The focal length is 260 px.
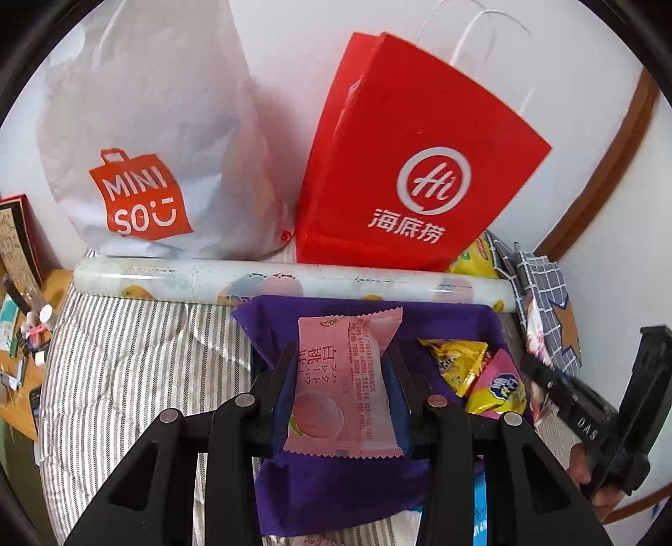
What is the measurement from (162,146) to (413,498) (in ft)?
1.096

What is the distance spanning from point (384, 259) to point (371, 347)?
21.4 centimetres

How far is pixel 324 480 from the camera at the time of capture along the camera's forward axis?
17.1cm

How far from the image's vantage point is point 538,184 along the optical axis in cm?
41.2

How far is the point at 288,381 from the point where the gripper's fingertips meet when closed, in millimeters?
41

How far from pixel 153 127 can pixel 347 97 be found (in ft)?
0.498

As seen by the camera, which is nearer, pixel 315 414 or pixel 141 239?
pixel 315 414

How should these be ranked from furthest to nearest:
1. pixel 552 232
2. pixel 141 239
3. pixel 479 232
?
1. pixel 552 232
2. pixel 479 232
3. pixel 141 239

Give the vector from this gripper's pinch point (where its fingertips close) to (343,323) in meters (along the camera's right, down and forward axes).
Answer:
(0.001, -0.015, 0.006)

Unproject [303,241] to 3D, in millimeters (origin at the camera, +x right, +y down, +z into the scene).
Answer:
(-44, -52, 294)

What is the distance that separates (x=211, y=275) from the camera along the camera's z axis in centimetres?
21.6

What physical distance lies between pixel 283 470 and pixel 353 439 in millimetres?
103

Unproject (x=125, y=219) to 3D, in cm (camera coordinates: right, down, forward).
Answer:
(-19.2, -5.9, 16.4)

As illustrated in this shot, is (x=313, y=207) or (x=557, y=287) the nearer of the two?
(x=313, y=207)

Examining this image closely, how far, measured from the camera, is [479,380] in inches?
10.07

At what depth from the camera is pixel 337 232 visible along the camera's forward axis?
0.284m

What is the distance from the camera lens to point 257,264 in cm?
23.8

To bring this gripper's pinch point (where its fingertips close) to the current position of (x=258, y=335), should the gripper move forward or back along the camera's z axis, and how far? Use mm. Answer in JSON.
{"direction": "forward", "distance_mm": 79}

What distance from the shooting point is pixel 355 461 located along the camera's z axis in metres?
0.190

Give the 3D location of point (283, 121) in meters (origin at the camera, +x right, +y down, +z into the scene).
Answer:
(-0.073, -0.205, 0.269)

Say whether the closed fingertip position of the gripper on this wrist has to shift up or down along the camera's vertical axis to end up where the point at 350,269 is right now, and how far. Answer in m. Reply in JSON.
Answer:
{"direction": "up", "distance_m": 0.052}

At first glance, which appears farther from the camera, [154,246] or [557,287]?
[557,287]

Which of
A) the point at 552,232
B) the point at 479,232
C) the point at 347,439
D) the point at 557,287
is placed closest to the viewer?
the point at 347,439

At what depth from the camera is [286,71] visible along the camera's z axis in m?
0.219

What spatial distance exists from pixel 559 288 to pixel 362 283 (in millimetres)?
525

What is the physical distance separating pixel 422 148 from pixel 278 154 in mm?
191

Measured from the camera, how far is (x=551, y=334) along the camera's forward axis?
1.237 feet
